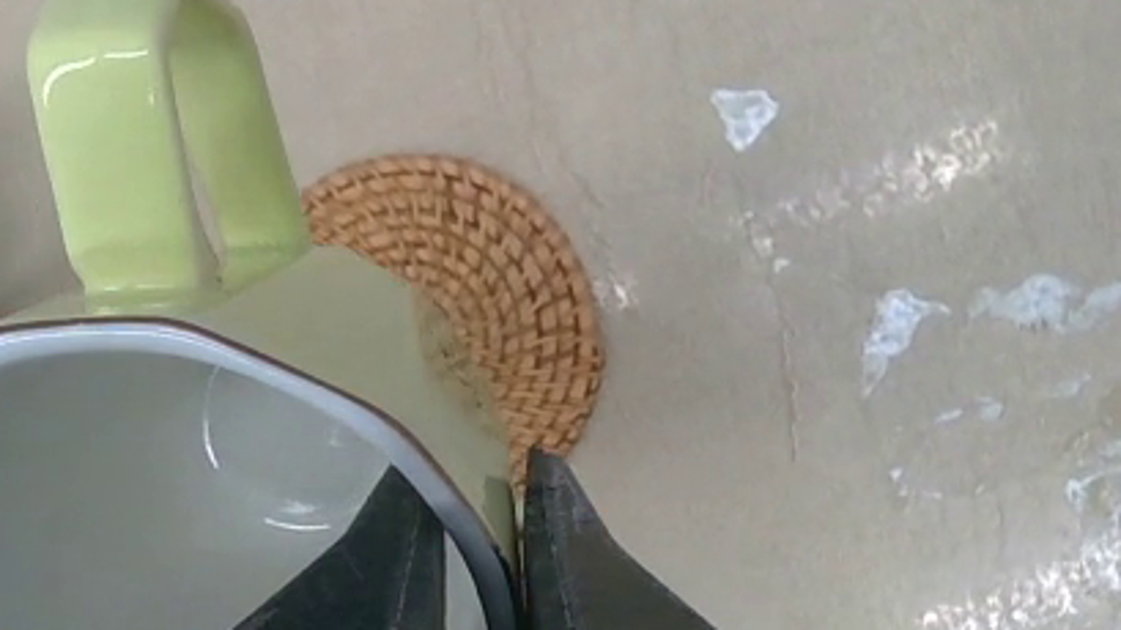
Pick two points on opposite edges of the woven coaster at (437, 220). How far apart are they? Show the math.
Real size ≈ 9.3 cm
Edges: (377, 159), (587, 415)
Apparent size = sqrt((587 - 377)^2 + (415 - 159)^2) = 331 px
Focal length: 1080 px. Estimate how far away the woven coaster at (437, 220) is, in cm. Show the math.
Distance from the camera = focal length * real size / apparent size = 1080 * 9.3 / 331 = 30.3 cm
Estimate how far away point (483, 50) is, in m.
0.305
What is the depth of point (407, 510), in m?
0.117
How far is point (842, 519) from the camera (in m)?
0.295
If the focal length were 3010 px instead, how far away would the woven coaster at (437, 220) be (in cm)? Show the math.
Distance from the camera = focal length * real size / apparent size = 3010 * 9.3 / 331 = 84.6 cm
